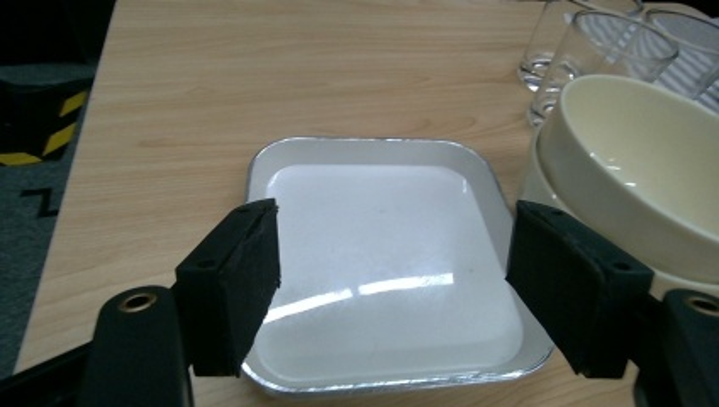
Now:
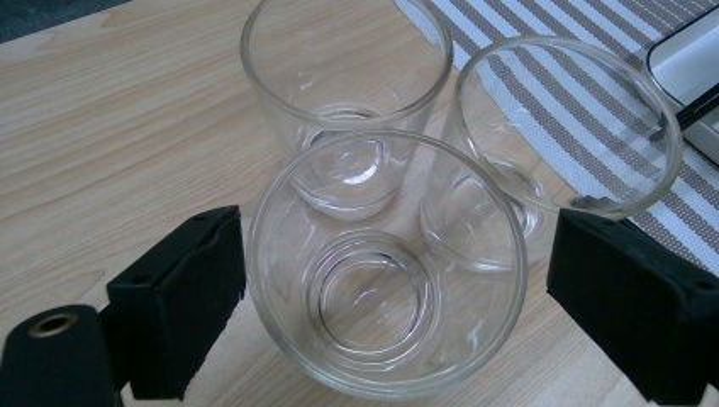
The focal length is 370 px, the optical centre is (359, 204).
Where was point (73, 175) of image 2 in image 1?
[409, 45]
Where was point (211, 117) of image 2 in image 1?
[475, 46]
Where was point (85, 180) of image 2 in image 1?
[415, 48]
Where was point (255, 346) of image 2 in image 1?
[503, 121]
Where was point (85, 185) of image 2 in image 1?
[415, 50]
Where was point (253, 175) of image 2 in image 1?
[498, 70]
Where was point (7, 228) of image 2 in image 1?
[382, 53]
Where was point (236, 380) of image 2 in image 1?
[494, 128]
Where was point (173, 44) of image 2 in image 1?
[453, 17]
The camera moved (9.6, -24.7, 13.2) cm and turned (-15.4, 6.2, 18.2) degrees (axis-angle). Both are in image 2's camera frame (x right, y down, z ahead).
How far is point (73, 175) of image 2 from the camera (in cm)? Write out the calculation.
Match in image 1: (409, 45)
Lens distortion: small
With the camera's turn undone = (409, 45) rotated by (15.4, -6.2, -18.2) degrees = (296, -93)
Parallax in y = -93 - 175 = -268 px
Pixels from centre = -93 - 204 = -297 px
Depth = (focal length * move down - pixels from centre * move ahead) / parallax = (370 * (-24.7) - (-297) * 13.2) / (-268) = (-9139 - (-3920.4)) / (-268) = -5218.6 / (-268) = 19.5 cm
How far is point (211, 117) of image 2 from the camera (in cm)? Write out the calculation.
Match in image 1: (475, 46)
Lens distortion: small
With the camera's turn undone = (475, 46) rotated by (15.4, -6.2, -18.2) degrees = (369, -112)
Parallax in y = -112 - 117 = -229 px
Pixels from centre = -112 - 204 = -316 px
Depth = (focal length * move down - pixels from centre * move ahead) / parallax = (370 * (-24.7) - (-316) * 13.2) / (-229) = (-9139 - (-4171.2)) / (-229) = -4967.8 / (-229) = 21.7 cm
